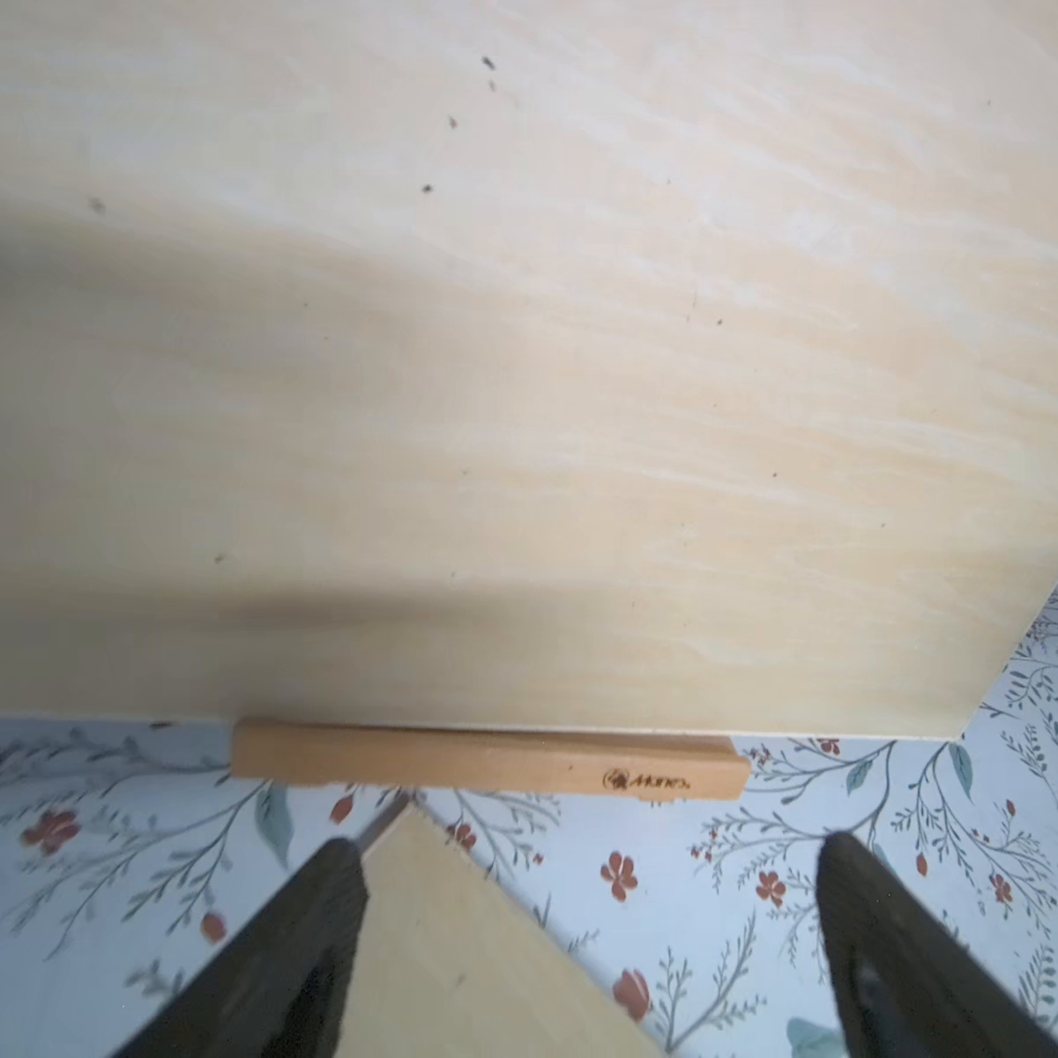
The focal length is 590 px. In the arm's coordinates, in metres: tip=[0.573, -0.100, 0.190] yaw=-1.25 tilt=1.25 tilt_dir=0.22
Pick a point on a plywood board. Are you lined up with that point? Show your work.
Plywood board: pixel (465, 982)
Spot straight below the gripper: (450, 1015)
Error right in the image: about 0.004 m
Error up in the image: about 0.009 m
Image right, in the arm's axes = (cos(yaw), sin(yaw)) = (cos(-1.25), sin(-1.25)) = (0.315, -0.949)
Image up, in the arm's axes = (-sin(yaw), cos(yaw)) = (0.949, 0.315)
Move = error right * image right + error up * image up = 0.004 * (0.315, -0.949) + 0.009 * (0.949, 0.315) = (0.010, -0.001) m
New position = tip + move = (0.573, -0.100) + (0.010, -0.001) = (0.583, -0.101) m
Length of the move = sqrt(0.010^2 + (-0.001)^2) = 0.010 m
Lined up (within 0.02 m)? 0.010 < 0.02, so yes
